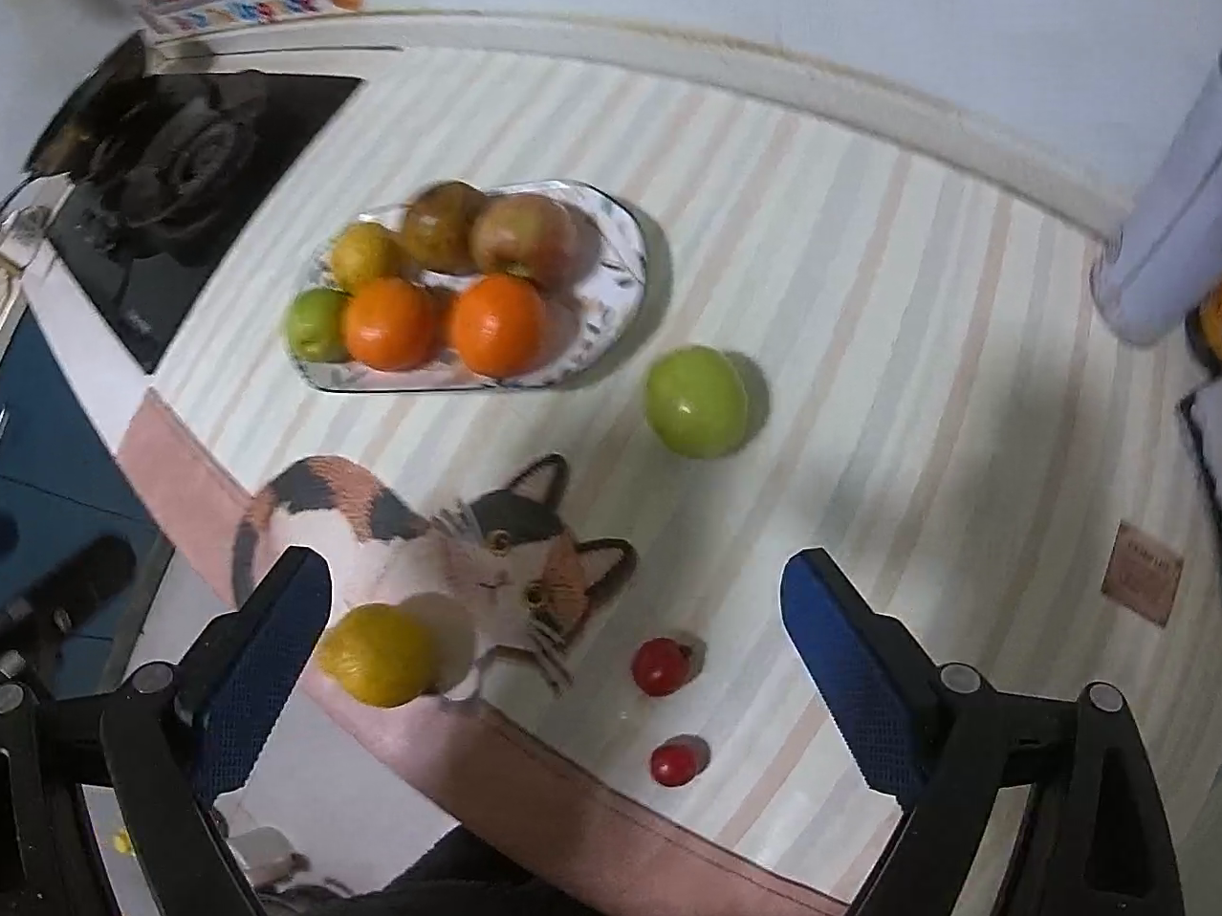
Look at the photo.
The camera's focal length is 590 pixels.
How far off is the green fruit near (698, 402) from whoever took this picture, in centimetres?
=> 30.1 cm
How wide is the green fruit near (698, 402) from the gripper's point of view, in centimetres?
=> 5.5 cm
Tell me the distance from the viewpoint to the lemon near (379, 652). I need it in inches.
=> 11.4 in
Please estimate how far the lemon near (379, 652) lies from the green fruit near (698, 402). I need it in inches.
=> 8.6 in
